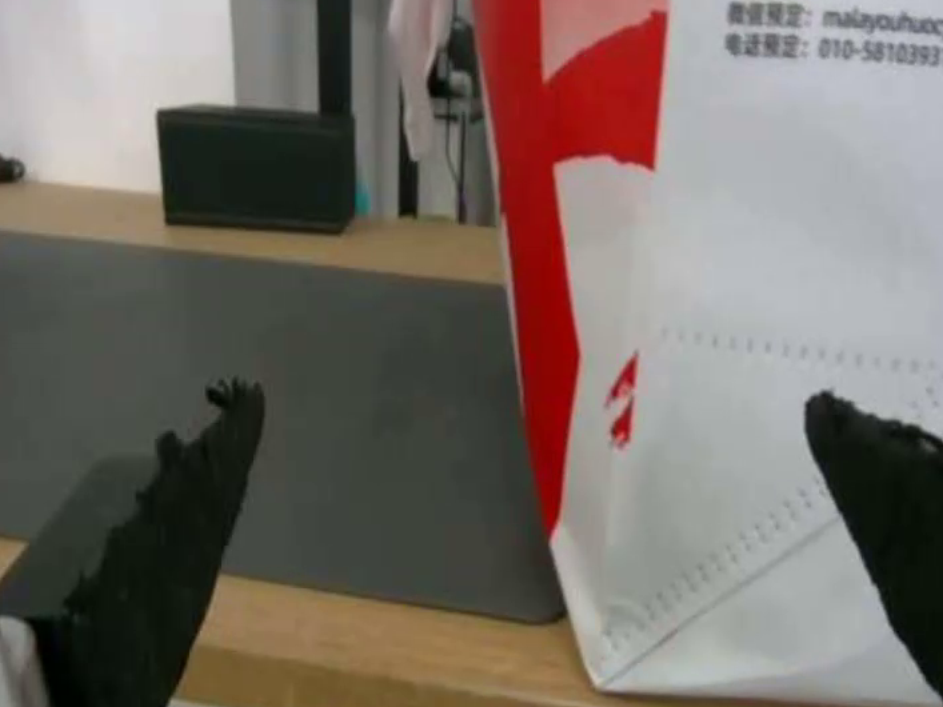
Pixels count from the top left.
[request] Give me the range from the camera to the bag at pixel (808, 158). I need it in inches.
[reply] about 6.9 inches
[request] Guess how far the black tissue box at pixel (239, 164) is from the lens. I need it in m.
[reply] about 0.717 metres
